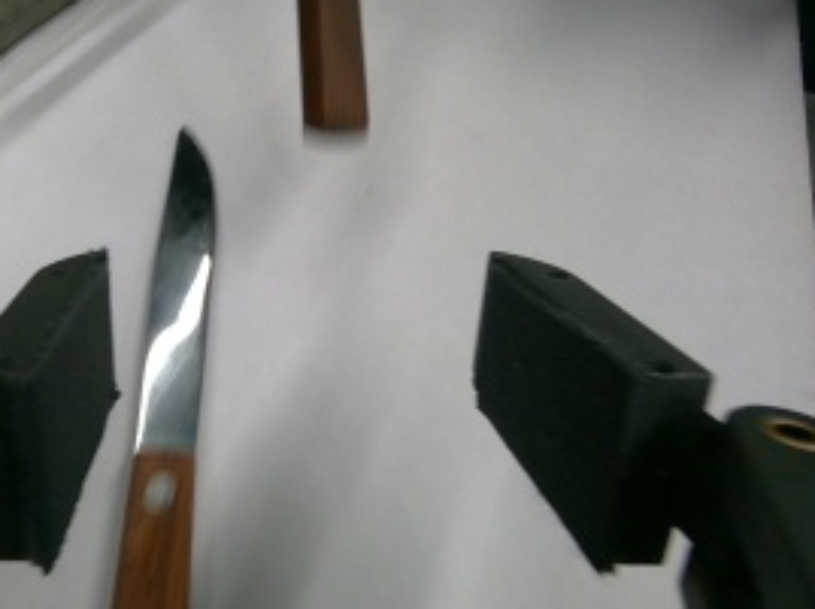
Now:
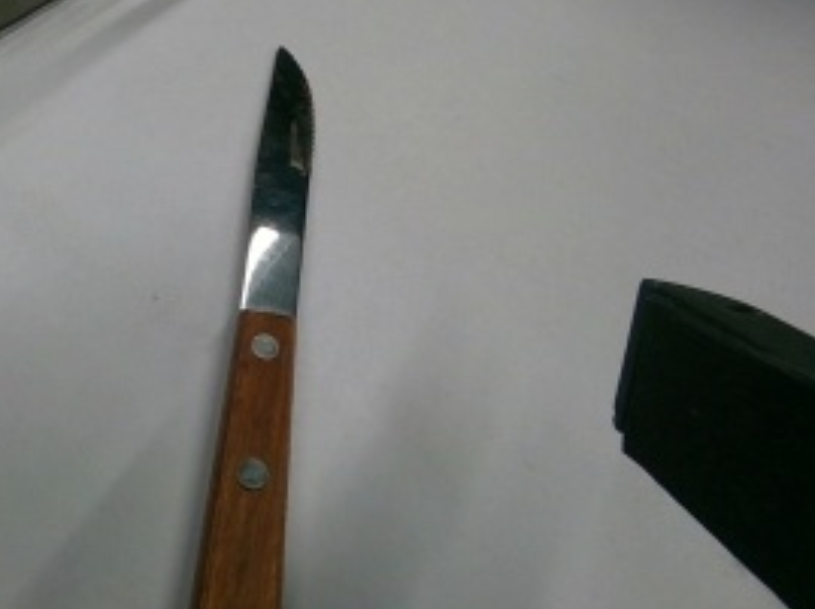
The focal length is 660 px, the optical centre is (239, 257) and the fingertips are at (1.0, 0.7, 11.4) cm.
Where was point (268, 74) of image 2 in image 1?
[170, 158]
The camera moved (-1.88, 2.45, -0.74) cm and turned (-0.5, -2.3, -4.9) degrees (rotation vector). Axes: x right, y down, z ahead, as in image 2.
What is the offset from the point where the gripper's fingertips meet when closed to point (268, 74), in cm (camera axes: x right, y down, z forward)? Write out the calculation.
Same point in image 1: (170, 158)
Lens distortion: small
Without the rotation = (170, 158) rotated by (0.5, 2.3, 4.9) degrees = (206, 148)
Shift in y = 148 - 74 = 74 px
Pixels from centre = 148 - 257 = -109 px
Depth = (focal length * move down - pixels from centre * move ahead) / shift = (660 * 2.45 - (-109) * (-0.74)) / 74 = (1617 - 80.66) / 74 = 1536.34 / 74 = 20.8 cm
Right of the camera = (x - centre x) * depth / focal length = (268 - 239) * 20.8 / 660 = 0.9 cm
Down from the camera = (y - centre y) * depth / focal length = (74 - 257) * 20.8 / 660 = -5.8 cm
Offset = (right, down, depth) - fingertips = (0.9, -5.8, 20.8) - (1.0, 0.7, 11.4) = (-0.1, -6.5, 9.4) cm
Would the fingertips close on that exact spot? no
